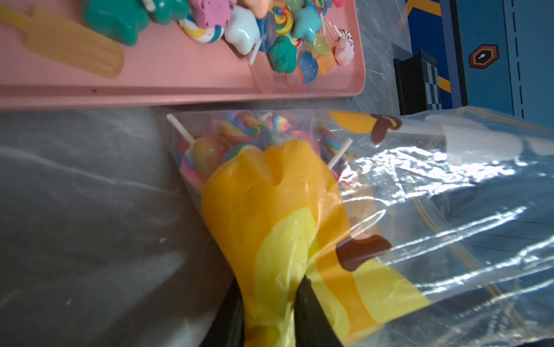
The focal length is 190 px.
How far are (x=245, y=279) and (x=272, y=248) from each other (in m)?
0.01

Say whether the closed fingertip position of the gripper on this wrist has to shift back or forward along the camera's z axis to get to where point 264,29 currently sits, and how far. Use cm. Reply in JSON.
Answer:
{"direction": "forward", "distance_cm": 3.1}

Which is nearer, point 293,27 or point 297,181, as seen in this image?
point 297,181

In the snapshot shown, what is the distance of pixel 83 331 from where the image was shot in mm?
75

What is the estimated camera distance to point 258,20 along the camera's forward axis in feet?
0.40

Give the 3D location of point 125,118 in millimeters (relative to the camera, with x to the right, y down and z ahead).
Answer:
(-65, -22, 87)

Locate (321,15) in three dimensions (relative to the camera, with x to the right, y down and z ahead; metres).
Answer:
(0.048, -0.138, 0.185)

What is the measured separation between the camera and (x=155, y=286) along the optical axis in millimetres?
91

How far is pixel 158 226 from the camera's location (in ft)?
0.30

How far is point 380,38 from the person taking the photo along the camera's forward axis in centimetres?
31.2

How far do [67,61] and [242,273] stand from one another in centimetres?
10.0

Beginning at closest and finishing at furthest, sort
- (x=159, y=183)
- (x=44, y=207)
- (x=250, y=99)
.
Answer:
(x=44, y=207), (x=159, y=183), (x=250, y=99)

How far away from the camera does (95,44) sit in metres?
0.08

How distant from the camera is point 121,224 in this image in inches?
3.30

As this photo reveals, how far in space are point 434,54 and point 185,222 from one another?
0.64 metres

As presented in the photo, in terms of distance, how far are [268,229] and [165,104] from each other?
2.77 inches

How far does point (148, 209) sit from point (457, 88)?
0.64 meters

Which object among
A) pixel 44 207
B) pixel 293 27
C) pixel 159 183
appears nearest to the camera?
pixel 44 207

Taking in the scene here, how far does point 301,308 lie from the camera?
7.3 centimetres

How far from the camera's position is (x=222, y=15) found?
0.10 meters

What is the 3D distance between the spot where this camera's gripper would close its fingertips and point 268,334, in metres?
0.02

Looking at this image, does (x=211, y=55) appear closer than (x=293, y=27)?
Yes

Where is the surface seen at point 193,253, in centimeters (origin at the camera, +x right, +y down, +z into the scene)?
(-4.1, 4.1, 10.2)

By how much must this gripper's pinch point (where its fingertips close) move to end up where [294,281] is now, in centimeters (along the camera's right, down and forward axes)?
(0.9, -1.0, -1.9)

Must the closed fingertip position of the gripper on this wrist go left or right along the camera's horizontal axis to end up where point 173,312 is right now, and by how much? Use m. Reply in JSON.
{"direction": "left", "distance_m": 0.048}

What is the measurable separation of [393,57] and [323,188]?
0.38 metres

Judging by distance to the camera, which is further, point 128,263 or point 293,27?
point 293,27
